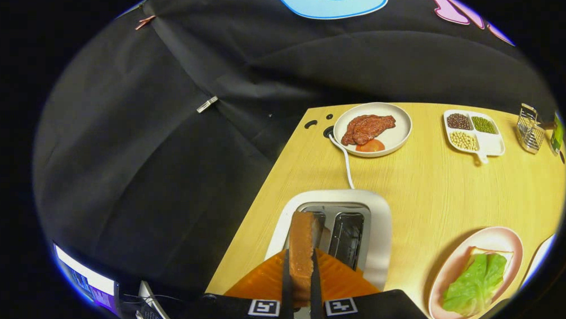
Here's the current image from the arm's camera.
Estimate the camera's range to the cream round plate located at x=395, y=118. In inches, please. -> Roughly 16.2 inches
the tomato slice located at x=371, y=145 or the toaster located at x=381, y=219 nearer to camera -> The toaster
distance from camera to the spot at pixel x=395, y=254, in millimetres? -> Roughly 221 millimetres
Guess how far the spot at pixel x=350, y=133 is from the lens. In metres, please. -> Roughly 0.446 metres
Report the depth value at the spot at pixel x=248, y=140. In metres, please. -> Roughly 0.890 metres
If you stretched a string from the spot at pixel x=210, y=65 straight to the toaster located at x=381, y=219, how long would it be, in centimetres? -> Roughly 83.0 centimetres
